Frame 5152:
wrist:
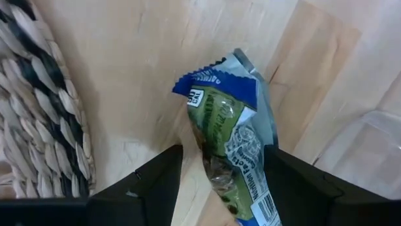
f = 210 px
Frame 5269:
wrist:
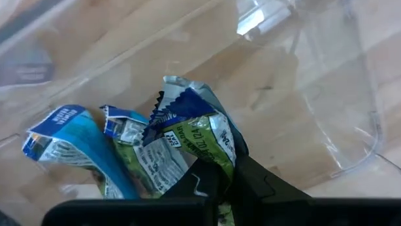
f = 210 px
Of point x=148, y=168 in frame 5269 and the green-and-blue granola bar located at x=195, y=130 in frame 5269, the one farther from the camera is point x=148, y=168 in frame 5269.
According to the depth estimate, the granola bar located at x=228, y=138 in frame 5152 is 8.0 centimeters from the camera.
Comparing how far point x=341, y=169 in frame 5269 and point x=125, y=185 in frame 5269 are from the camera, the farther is point x=341, y=169 in frame 5269.
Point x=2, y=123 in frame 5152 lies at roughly 7.5 centimeters from the camera.
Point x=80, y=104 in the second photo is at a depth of 13.9 centimeters.
